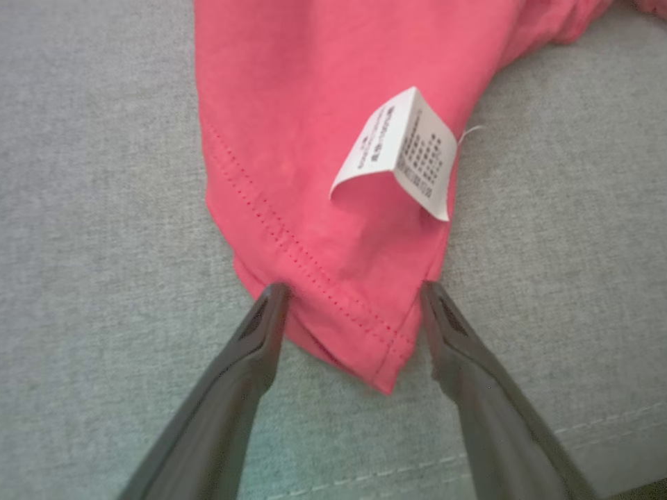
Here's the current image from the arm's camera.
Q: What's the depth of the spot at (x=453, y=112) in this frame?
(a) 9 cm (b) 12 cm
A: b
Q: Which is further into the scene, the spot at (x=645, y=168) or the spot at (x=559, y=480)?
(a) the spot at (x=559, y=480) (b) the spot at (x=645, y=168)
A: b
Q: i need the depth for the spot at (x=144, y=72)
(a) 10 cm (b) 15 cm
A: b
Q: Straight-line distance, the spot at (x=144, y=72) to the spot at (x=365, y=72)?
(a) 3 cm (b) 5 cm (c) 1 cm (d) 10 cm
A: d
Q: How far off is the spot at (x=400, y=29) from whoever took this picture?
(a) 29 cm (b) 13 cm
A: b
Q: Estimate the distance that separates the spot at (x=559, y=480) and the spot at (x=645, y=168).
(a) 14 cm (b) 9 cm
A: a
